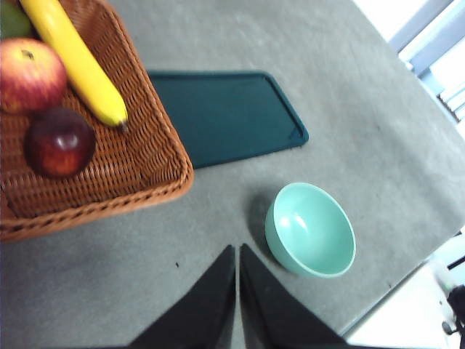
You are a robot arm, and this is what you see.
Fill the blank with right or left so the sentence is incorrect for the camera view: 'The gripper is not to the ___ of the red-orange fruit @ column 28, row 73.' right
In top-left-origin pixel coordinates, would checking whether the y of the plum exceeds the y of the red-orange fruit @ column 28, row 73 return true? yes
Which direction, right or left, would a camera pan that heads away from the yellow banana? right
